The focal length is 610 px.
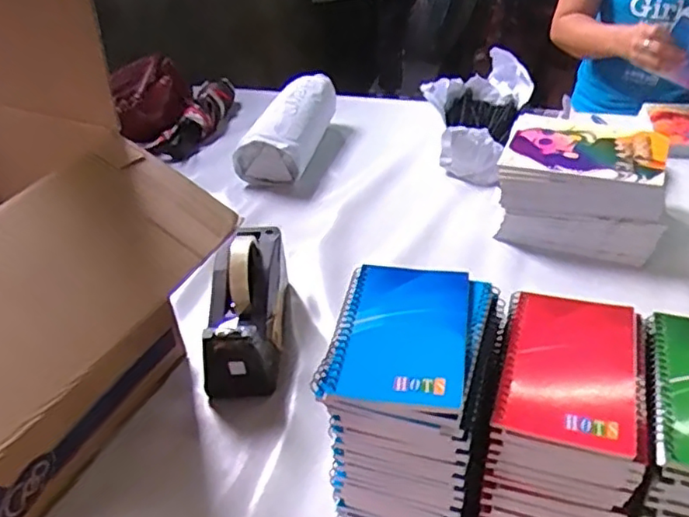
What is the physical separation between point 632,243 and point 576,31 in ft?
1.80

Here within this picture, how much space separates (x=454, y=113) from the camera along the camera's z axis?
105.3cm

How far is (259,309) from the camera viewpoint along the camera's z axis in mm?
669

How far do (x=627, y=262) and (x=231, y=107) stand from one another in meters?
0.77

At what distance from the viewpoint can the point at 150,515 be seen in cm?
57.1

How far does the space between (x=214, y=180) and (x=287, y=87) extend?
0.20 metres

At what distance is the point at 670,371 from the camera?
397mm

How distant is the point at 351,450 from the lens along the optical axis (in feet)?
1.35

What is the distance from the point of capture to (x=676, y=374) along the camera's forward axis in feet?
1.29

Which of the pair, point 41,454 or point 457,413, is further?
point 41,454

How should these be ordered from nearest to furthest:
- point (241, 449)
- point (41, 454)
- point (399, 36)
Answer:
point (41, 454) → point (241, 449) → point (399, 36)

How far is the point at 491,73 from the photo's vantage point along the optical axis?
111.7cm

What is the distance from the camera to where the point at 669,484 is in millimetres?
360

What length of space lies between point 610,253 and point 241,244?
0.47 m

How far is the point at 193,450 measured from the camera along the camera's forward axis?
24.38 inches

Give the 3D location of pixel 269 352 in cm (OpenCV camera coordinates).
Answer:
(-8.2, 10.2, 66.3)

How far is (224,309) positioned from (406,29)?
3.940 feet

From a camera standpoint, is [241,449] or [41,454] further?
[241,449]

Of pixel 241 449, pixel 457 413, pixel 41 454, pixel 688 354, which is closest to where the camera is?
pixel 457 413

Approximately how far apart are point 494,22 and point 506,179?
4.607 feet

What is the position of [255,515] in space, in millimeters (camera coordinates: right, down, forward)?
(-82, 236, 564)

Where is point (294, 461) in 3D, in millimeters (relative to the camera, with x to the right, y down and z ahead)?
(-49, 201, 608)

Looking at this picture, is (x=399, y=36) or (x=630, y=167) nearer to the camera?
(x=630, y=167)
